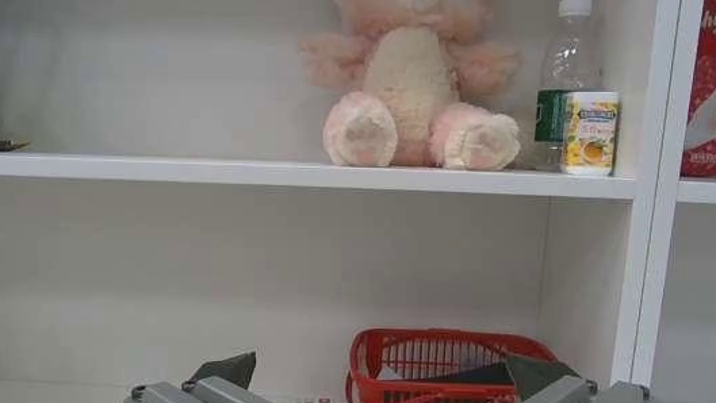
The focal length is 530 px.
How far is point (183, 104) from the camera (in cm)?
71.0
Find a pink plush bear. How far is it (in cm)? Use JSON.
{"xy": [412, 56], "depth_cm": 57.2}
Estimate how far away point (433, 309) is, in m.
0.743
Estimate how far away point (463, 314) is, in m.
0.743
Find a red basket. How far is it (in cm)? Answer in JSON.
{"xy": [414, 353], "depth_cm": 74.3}
